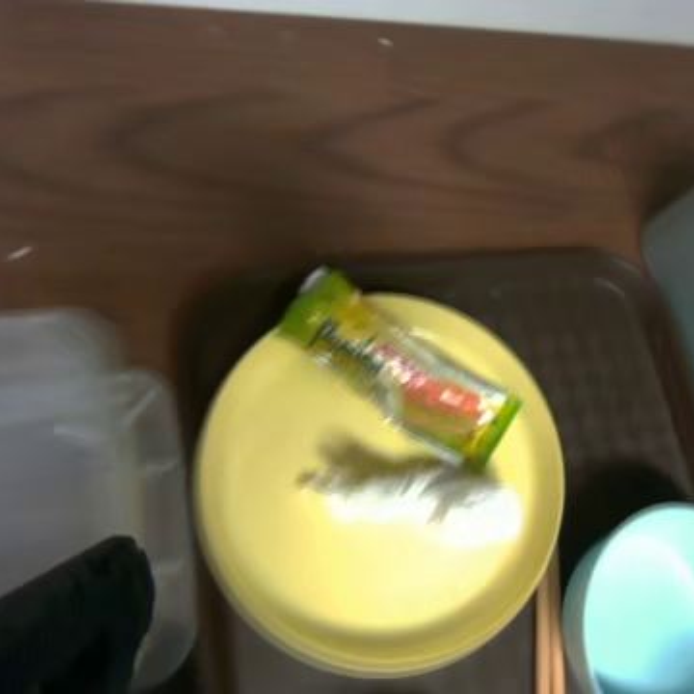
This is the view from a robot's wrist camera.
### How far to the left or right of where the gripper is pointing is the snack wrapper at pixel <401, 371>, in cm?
left 1.4

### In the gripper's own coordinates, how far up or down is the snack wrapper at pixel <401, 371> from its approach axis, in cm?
down 8.5

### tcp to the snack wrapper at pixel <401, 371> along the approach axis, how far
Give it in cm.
22.2

